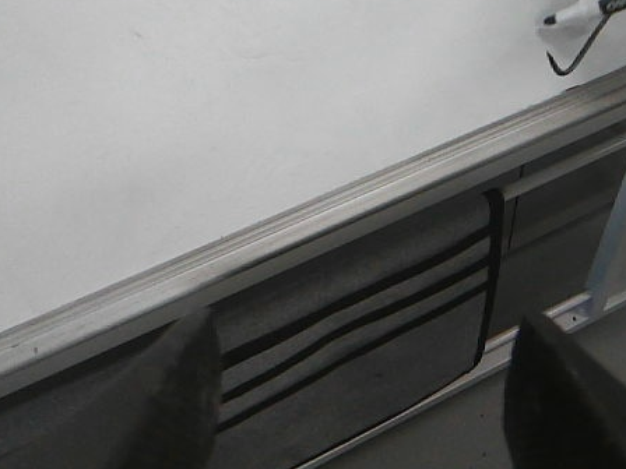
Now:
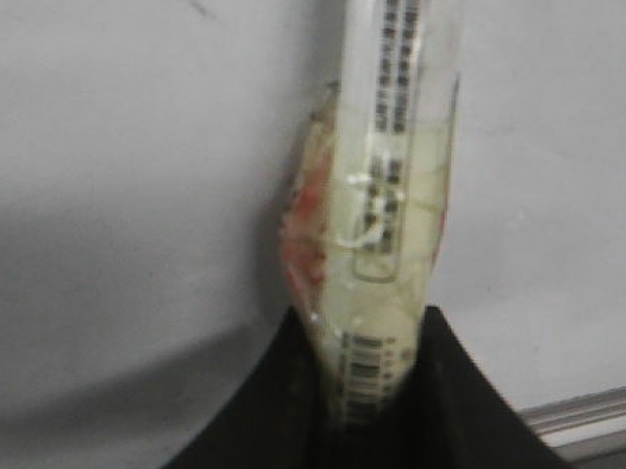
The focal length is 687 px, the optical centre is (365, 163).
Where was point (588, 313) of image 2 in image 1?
[345, 130]
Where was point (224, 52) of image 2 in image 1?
[146, 47]
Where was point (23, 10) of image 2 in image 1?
[81, 48]
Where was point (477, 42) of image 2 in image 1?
[235, 22]
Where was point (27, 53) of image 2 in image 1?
[85, 62]
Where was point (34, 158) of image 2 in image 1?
[95, 99]
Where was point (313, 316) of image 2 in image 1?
moved
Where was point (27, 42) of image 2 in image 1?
[84, 58]
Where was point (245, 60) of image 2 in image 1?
[154, 48]
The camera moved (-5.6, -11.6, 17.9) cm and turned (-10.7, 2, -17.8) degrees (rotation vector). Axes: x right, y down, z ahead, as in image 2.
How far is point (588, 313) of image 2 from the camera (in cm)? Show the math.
Same point in image 1: (345, 130)
Lens distortion: small
Corrected for the turn = (345, 130) rotated by (10.7, -2, 17.8) degrees = (352, -8)
Disparity in y = -8 - 313 = -321 px
Pixels from centre = -8 - 163 = -171 px
Depth = (focal length * move down - pixels from centre * move ahead) / disparity = (687 * (-11.6) - (-171) * 17.9) / (-321) = (-7969.2 - (-3060.9)) / (-321) = -4908.3 / (-321) = 15.3 cm
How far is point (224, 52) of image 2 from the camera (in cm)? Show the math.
Same point in image 1: (146, 47)
Lens distortion: small
Corrected for the turn = (146, 47) rotated by (10.7, -2, 17.8) degrees = (176, -163)
Disparity in y = -163 - 52 = -215 px
Pixels from centre = -163 - 163 = -326 px
Depth = (focal length * move down - pixels from centre * move ahead) / disparity = (687 * (-11.6) - (-326) * 17.9) / (-215) = (-7969.2 - (-5835.4)) / (-215) = -2133.8 / (-215) = 9.9 cm
